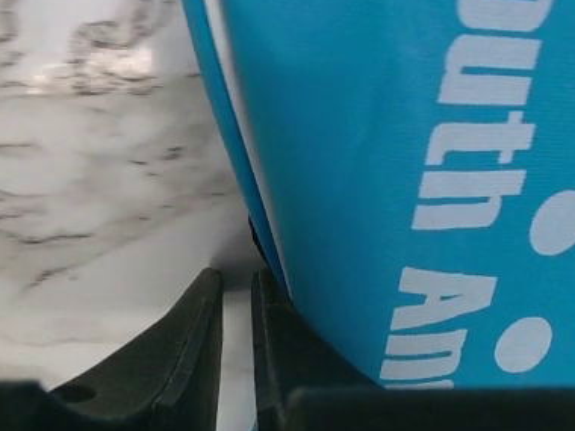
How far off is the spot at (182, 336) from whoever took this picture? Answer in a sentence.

That's 3.8 in.

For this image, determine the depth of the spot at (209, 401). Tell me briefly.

Roughly 4.5 in from the viewpoint.

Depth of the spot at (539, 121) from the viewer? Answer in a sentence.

It's roughly 4.8 in from the lens.

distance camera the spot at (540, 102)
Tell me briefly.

Approximately 4.8 in.

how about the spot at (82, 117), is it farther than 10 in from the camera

No

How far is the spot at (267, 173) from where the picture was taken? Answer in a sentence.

It's roughly 5.0 in from the lens.

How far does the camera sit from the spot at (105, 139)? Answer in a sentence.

The depth is 5.0 in.

